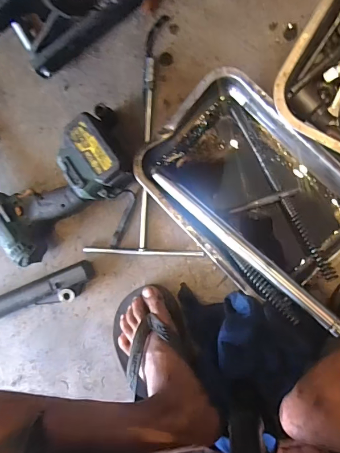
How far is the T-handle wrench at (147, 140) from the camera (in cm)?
57.2
